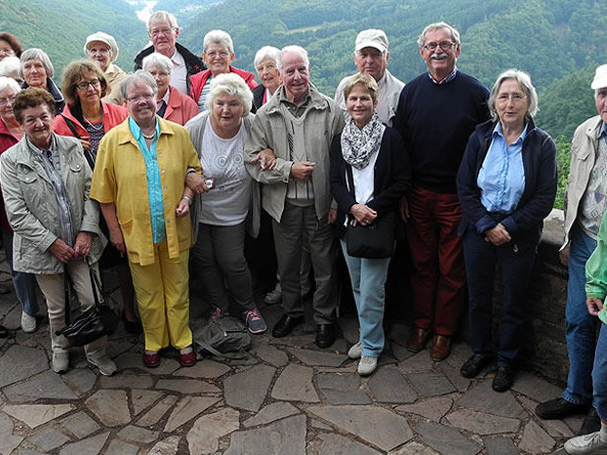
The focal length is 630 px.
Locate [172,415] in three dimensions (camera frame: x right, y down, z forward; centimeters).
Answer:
(-75, 108, 358)

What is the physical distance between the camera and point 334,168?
383 cm

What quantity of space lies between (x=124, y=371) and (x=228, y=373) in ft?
2.22

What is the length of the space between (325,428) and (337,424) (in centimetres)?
7

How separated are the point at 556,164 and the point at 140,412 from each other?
273 cm

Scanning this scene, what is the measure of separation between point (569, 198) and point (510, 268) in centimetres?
50

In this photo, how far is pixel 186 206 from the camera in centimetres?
377

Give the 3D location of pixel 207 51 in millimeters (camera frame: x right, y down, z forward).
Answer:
(-732, -1341, 4721)

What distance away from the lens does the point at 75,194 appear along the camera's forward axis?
144 inches

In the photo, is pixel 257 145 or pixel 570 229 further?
pixel 257 145

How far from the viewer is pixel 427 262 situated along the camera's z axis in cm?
408

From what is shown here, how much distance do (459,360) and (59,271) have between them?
8.43ft

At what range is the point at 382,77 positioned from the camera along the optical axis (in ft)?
13.4

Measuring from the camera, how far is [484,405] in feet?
12.0

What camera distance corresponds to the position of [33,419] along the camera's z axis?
357 cm

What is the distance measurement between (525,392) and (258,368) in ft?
5.37

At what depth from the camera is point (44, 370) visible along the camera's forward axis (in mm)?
4040

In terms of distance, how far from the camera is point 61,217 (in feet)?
11.9

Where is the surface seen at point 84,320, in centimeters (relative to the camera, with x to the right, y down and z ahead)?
(-127, 54, 361)
